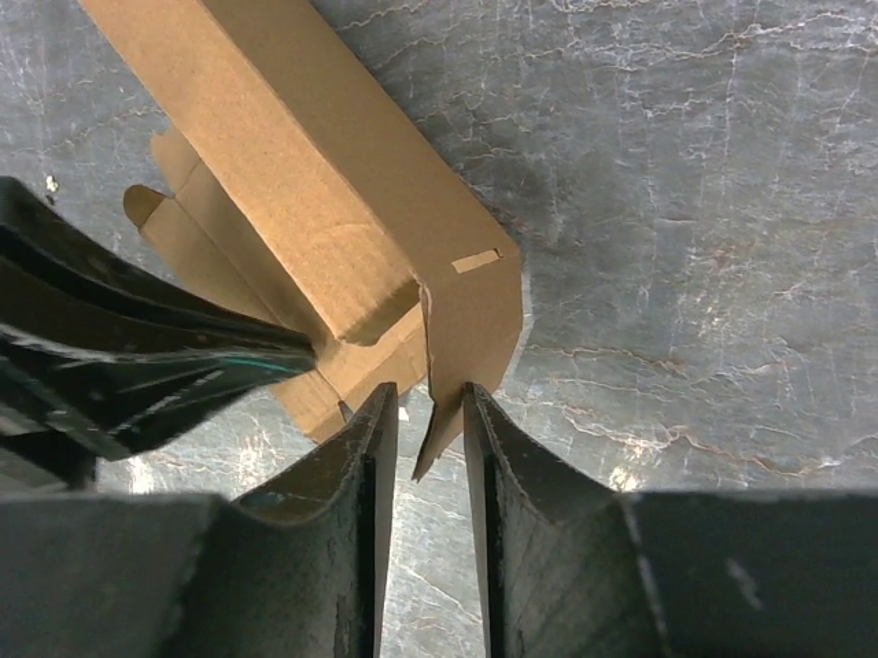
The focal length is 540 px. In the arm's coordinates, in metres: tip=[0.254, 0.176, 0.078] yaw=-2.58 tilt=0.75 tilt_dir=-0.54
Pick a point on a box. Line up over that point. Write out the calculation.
Box: pixel (316, 218)
Spot straight below the gripper: (428, 395)
Gap right in the picture ≈ -0.033 m
Gap up in the picture ≈ 0.048 m
Picture right, in the arm's axes = (cos(yaw), sin(yaw)) = (cos(-2.58), sin(-2.58)) = (-0.846, -0.533)
Picture up, in the arm's axes = (-sin(yaw), cos(yaw)) = (0.533, -0.846)
Move = gap right · picture right + gap up · picture up = -0.033 · (-0.846, -0.533) + 0.048 · (0.533, -0.846) = (0.054, -0.023) m
Goal = tip + move = (0.254, 0.176) + (0.054, -0.023) = (0.308, 0.153) m
Distance to move = √(0.054² + (-0.023)²) = 0.059 m
Lined up before the move (within 0.02 m)? 0.059 ≥ 0.02, so no
